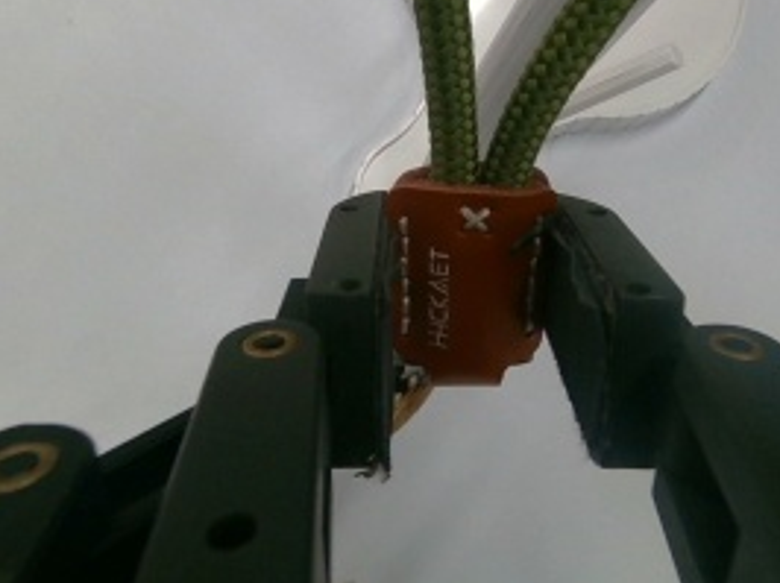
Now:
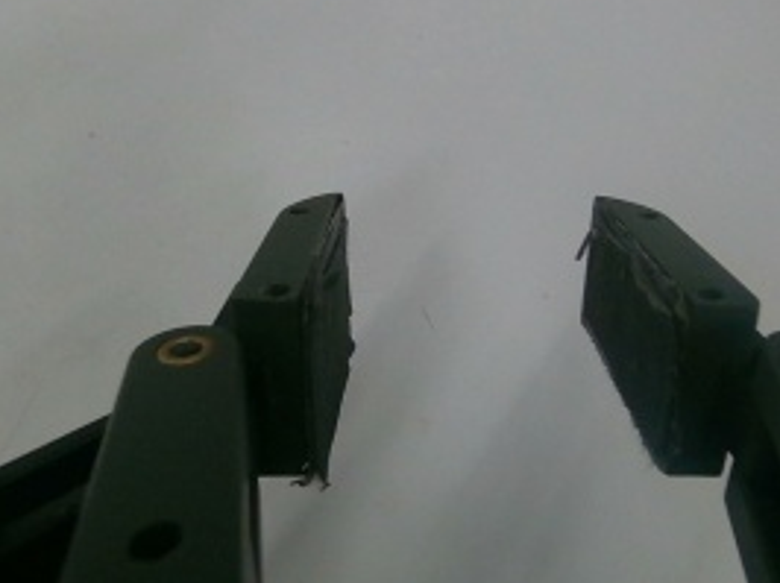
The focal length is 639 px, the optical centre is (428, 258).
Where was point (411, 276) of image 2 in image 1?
out of view
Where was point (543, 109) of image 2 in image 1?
hidden
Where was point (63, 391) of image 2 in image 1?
out of view
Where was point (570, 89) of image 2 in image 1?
hidden
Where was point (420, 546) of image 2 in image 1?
out of view
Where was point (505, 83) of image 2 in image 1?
hidden
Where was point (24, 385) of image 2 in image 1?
out of view
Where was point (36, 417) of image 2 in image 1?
out of view
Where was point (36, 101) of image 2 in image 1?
out of view
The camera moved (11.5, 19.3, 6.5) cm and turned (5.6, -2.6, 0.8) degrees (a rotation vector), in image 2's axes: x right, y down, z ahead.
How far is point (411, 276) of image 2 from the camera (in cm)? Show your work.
In image 1: out of view, so can't triangulate
Depth by eye ≈ 15.6 cm
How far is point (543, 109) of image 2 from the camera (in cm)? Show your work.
In image 1: hidden, so can't triangulate
Depth by eye ≈ 17.6 cm
